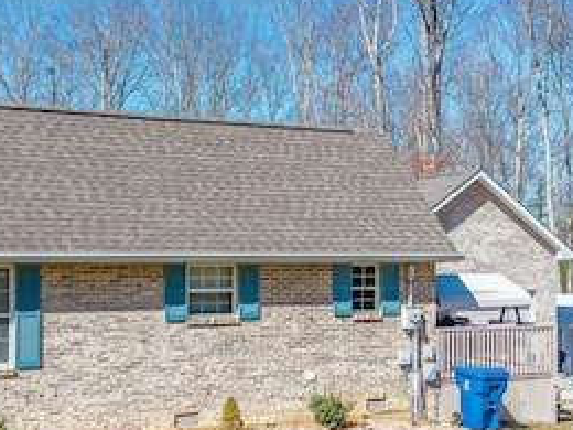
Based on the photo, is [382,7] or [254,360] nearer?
[254,360]

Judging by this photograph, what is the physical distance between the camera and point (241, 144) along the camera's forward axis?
18.0 m

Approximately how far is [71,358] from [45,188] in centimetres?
298

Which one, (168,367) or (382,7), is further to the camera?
(382,7)

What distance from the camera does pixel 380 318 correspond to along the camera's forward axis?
648 inches

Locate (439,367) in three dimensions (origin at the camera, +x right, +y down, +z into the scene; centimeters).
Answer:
(290, 290, 1660)

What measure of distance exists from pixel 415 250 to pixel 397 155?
3274 mm

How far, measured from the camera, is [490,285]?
74.9 ft

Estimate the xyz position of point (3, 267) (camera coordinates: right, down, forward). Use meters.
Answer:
(-4.44, 0.83, 13.46)

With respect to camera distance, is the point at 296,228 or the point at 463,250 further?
the point at 463,250

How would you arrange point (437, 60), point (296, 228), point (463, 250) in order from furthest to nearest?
point (437, 60) > point (463, 250) > point (296, 228)

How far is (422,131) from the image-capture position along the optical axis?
125ft

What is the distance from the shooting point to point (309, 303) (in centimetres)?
1582

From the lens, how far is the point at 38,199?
47.3ft

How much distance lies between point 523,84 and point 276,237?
1111 inches

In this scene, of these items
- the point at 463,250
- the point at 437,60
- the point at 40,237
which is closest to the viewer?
the point at 40,237

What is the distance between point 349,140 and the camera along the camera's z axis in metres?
19.5

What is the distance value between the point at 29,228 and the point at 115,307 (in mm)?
1892

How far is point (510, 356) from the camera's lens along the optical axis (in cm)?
1726

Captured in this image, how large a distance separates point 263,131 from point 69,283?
626 centimetres

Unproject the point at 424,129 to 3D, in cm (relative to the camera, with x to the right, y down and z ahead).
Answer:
(571, -355, 3676)

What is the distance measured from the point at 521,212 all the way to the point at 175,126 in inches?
469

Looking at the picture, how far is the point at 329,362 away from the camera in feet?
52.3
